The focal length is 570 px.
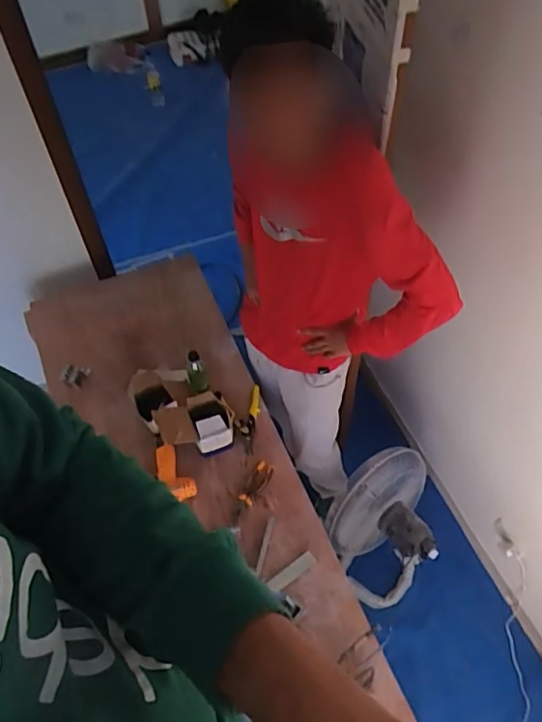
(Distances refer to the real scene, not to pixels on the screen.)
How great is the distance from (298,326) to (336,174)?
438mm

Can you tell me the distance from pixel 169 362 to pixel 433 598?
1257 millimetres

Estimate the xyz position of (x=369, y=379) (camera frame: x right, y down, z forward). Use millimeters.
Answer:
(391, 82, 2297)

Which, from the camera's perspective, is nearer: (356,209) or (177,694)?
(177,694)

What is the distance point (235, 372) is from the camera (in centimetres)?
172.8

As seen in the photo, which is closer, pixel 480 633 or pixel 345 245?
pixel 345 245

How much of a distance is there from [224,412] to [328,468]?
1.632 feet

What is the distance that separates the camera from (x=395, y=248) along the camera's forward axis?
1.099 metres

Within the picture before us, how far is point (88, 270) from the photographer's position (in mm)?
1992

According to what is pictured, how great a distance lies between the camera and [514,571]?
1780mm

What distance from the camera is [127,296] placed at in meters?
1.895

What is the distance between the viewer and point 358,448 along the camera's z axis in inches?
91.55

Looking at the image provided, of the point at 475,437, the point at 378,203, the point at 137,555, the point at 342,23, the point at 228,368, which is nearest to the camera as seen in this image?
the point at 137,555

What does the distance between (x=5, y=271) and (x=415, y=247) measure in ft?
4.843

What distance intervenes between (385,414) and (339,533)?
23.82 inches

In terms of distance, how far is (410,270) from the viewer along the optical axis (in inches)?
43.27

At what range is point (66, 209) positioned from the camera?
2062mm

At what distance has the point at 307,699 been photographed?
0.223m

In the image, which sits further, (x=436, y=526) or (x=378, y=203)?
(x=436, y=526)

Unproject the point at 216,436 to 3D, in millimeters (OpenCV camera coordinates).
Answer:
(-145, 206, 1513)

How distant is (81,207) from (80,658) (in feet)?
6.757

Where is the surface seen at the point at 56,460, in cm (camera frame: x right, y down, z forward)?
(-13.3, 6.2, 34.5)

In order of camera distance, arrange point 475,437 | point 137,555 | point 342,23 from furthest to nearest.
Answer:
point 475,437 → point 342,23 → point 137,555
